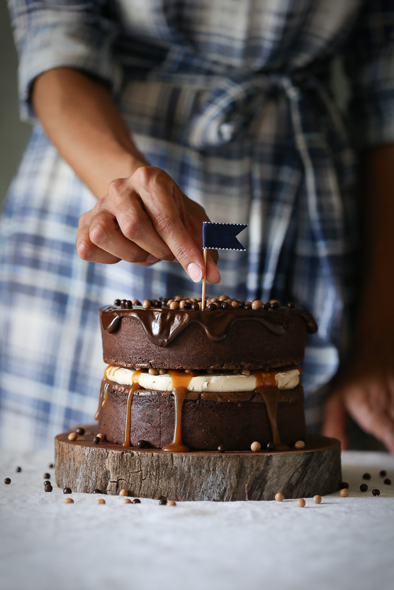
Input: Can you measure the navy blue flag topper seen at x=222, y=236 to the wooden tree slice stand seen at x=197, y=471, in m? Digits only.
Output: 0.182
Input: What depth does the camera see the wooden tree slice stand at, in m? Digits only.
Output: 0.627
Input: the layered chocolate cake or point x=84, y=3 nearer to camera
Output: layered chocolate cake
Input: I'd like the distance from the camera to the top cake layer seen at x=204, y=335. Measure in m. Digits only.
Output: 0.652
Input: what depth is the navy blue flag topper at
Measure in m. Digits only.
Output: 0.684
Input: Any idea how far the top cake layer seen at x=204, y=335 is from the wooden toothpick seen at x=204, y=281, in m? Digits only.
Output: 0.056
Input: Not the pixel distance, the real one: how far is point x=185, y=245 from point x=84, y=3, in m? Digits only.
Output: 0.345
